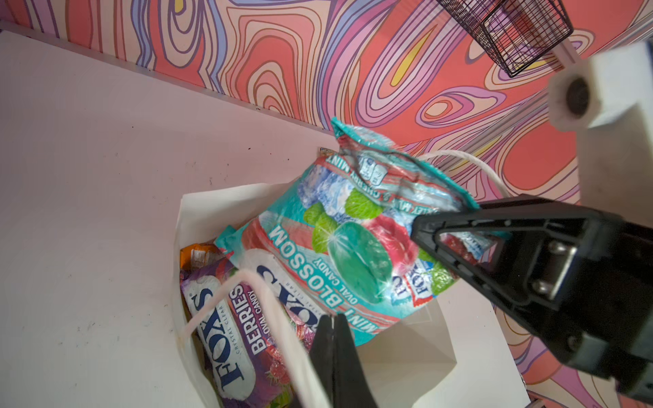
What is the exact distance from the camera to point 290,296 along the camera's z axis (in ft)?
0.568

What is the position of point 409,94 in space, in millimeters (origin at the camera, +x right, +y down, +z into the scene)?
(231, -281, 649)

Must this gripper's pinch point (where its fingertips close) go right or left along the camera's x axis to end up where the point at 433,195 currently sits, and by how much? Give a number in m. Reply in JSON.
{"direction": "right", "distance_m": 0.066}

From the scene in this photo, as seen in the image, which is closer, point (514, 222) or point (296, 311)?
point (514, 222)

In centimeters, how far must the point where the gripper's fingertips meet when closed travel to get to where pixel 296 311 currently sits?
8.6

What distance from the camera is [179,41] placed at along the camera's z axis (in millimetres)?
446

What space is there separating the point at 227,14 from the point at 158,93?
0.194 metres

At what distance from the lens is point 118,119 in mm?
386

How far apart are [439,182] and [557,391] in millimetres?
870

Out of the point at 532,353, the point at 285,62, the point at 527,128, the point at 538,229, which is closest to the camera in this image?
the point at 538,229

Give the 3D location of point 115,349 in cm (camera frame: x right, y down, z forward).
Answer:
(-25.4, 16.6, 27.1)

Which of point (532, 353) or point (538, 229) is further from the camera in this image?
point (532, 353)

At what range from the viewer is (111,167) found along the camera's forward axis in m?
0.350

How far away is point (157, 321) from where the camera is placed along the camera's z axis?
30.1cm

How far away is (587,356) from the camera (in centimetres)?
10.4

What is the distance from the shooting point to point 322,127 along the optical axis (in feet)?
2.251

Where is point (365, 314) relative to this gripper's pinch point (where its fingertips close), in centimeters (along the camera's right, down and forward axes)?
(2.6, 2.3, 6.3)

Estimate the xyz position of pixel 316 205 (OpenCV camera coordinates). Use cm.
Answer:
(-0.8, 0.3, 16.0)

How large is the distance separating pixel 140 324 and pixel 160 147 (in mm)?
267

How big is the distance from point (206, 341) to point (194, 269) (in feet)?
0.210

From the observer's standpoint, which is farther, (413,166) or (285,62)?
(285,62)

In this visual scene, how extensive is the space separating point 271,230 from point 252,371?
10.8 centimetres

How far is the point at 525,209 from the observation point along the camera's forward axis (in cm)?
12.5

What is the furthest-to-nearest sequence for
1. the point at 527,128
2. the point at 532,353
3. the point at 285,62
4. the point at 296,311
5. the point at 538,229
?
the point at 527,128
the point at 532,353
the point at 285,62
the point at 296,311
the point at 538,229

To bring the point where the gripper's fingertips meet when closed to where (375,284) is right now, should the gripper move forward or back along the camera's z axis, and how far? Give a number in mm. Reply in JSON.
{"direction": "forward", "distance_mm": 56}

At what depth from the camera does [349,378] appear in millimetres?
61

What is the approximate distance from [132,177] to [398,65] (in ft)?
1.959
